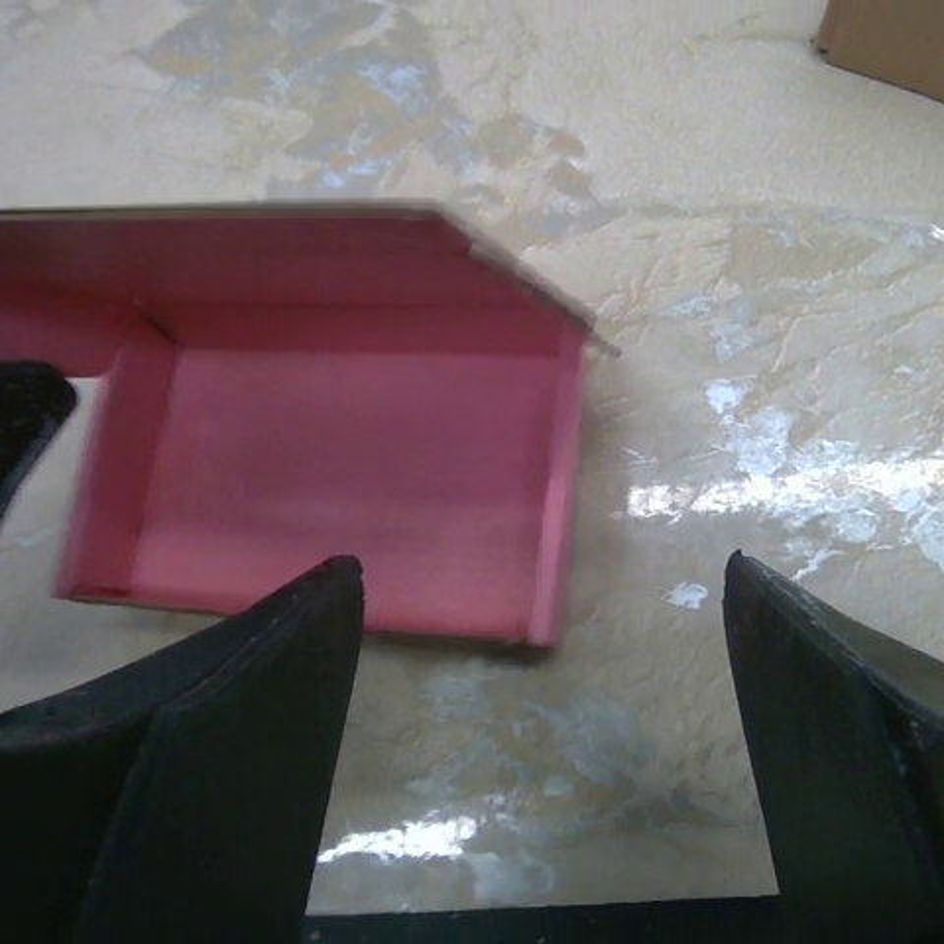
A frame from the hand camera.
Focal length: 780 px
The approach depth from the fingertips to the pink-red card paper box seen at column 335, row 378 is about 8.2 centimetres.
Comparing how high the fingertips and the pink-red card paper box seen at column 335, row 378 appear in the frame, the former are lower.
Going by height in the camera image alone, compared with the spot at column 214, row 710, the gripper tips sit higher.
